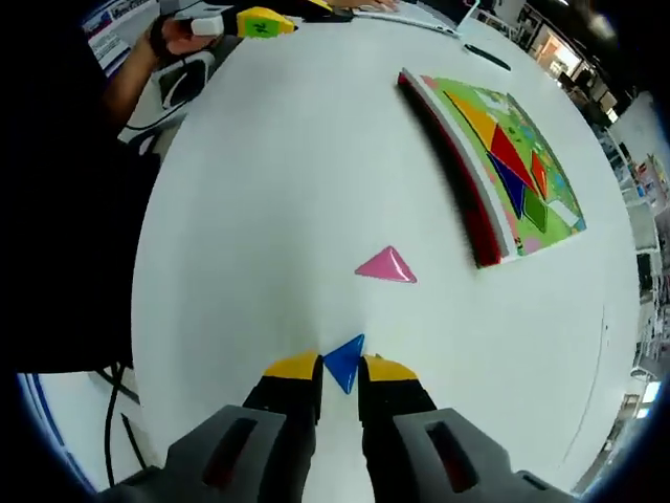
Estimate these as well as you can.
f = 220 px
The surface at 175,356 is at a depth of 119 millimeters.
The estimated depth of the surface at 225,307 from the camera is 131 millimeters.
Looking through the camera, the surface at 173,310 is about 127 millimeters away.
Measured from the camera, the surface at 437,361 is 129 millimeters away.
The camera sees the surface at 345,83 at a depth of 191 millimeters.
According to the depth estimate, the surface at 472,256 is 147 millimeters from the camera.
